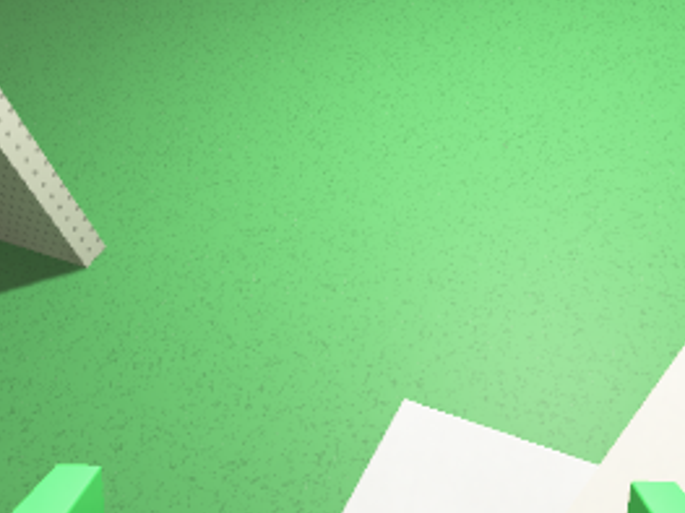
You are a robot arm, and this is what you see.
Pixel 506,220 is how far from the camera?

About 1.50 meters.

is pixel 66,113 nearer to camera compared to pixel 683,144

no

How far off is pixel 517,305 from whoever took this picture?

Somewhere near 1.34 meters.

Depth comparison between pixel 613,19 and pixel 3,334: which is farther?

Pixel 613,19 is more distant.

